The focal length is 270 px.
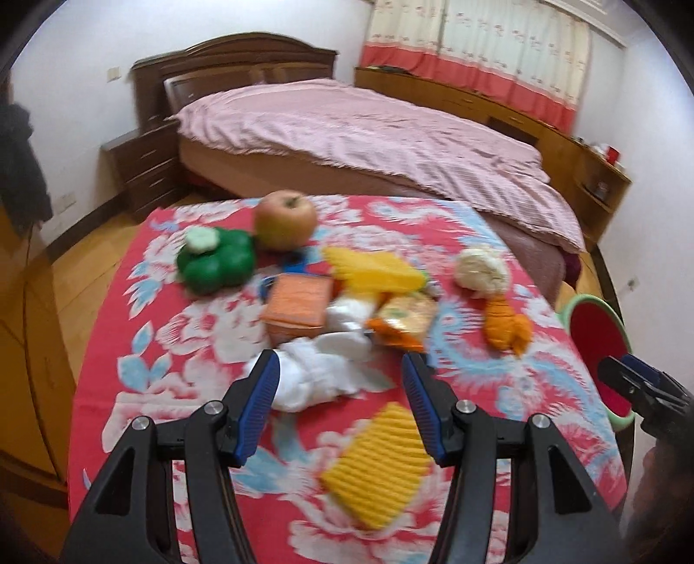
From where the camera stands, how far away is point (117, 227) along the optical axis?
1178 millimetres

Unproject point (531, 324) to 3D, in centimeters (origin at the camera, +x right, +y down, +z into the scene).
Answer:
(22.9, 4.5, 26.4)

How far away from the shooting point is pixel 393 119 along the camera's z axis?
49.03 inches

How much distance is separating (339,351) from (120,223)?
1.791 m

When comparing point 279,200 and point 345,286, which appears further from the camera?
point 279,200

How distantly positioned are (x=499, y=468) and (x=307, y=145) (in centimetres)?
98.1

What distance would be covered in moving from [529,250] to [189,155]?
5.231 feet

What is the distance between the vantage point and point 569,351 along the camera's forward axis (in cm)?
23.6

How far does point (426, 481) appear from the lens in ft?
0.496

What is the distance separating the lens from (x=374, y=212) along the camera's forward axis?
0.385 meters

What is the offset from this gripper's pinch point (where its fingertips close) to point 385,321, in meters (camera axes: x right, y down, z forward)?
(0.032, -0.009, 0.067)

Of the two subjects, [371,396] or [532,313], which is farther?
[532,313]

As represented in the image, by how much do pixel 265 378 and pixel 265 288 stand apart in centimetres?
16.9

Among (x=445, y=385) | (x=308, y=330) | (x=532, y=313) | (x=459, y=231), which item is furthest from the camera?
(x=459, y=231)

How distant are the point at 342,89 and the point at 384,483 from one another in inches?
102.02

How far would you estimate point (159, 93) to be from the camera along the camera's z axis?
41.50 inches

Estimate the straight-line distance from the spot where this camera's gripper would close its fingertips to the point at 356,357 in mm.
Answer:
65

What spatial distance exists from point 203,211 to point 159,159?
4.190ft

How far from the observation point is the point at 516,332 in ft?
0.760

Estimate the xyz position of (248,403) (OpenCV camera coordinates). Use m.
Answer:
(-0.032, 0.039, 0.079)

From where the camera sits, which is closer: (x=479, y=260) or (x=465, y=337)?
(x=465, y=337)

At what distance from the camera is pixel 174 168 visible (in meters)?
1.228

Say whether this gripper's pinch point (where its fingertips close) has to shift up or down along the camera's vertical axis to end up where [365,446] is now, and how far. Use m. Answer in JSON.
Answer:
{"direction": "down", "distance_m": 0.073}

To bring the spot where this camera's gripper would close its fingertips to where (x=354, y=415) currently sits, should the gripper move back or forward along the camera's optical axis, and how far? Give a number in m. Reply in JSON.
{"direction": "forward", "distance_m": 0.057}

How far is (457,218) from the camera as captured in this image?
410 millimetres

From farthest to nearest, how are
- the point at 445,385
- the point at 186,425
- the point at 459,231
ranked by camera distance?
the point at 459,231 → the point at 445,385 → the point at 186,425

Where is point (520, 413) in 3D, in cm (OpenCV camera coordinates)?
(16.4, 11.8, 18.8)
